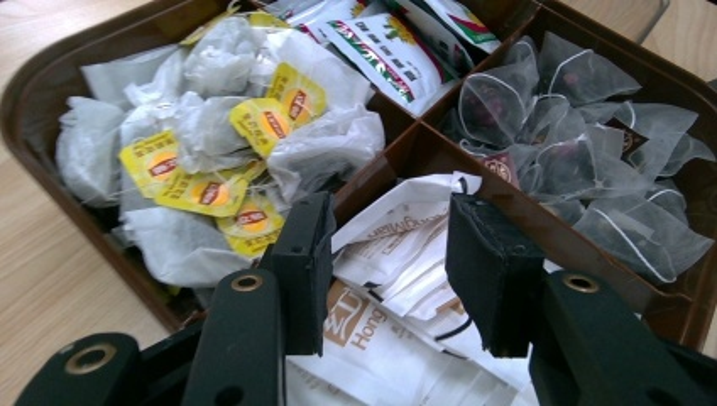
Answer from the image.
* **farthest of the surface at <350, 376> and the surface at <151, 126>:** The surface at <151, 126>
* **the surface at <117, 217> vs the surface at <567, 31> closest:** The surface at <117, 217>
* **camera proximity the surface at <369, 298> vs the surface at <521, 283>:** The surface at <521, 283>
